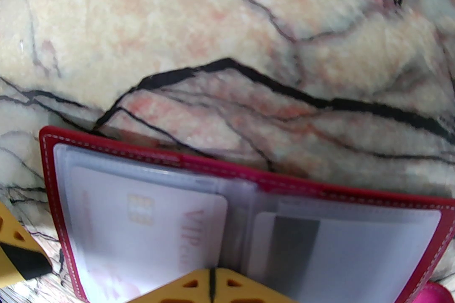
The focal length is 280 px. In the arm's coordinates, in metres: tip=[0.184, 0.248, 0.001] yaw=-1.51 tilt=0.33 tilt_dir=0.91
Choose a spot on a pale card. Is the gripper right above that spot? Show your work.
Pale card: pixel (152, 233)
Spot straight below the gripper: (222, 253)
Gap right in the image ≈ -0.022 m
Gap up in the image ≈ 0.011 m
Image right, in the arm's axes = (cos(yaw), sin(yaw)) = (cos(-1.51), sin(-1.51)) = (0.061, -0.998)
Image up, in the arm's axes = (-sin(yaw), cos(yaw)) = (0.998, 0.061)
Move = gap right × image right + gap up × image up = -0.022 × (0.061, -0.998) + 0.011 × (0.998, 0.061) = (0.010, 0.023) m
New position = tip + move = (0.184, 0.248) + (0.010, 0.023) = (0.194, 0.271) m
Distance to move = √(0.010² + 0.023²) = 0.025 m
Lined up (within 0.02 m)? 0.025 ≥ 0.02, so no
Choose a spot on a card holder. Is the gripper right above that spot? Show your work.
Card holder: pixel (266, 182)
Spot straight below the gripper: (222, 253)
Gap right in the image ≈ 0.013 m
Gap up in the image ≈ 0.033 m
Image right, in the arm's axes = (cos(yaw), sin(yaw)) = (cos(-1.51), sin(-1.51)) = (0.061, -0.998)
Image up, in the arm's axes = (-sin(yaw), cos(yaw)) = (0.998, 0.061)
Move = gap right × image right + gap up × image up = 0.013 × (0.061, -0.998) + 0.033 × (0.998, 0.061) = (0.034, -0.011) m
New position = tip + move = (0.184, 0.248) + (0.034, -0.011) = (0.218, 0.237) m
Distance to move = √(0.034² + (-0.011)²) = 0.036 m
Lined up (within 0.02 m)? 0.036 ≥ 0.02, so no
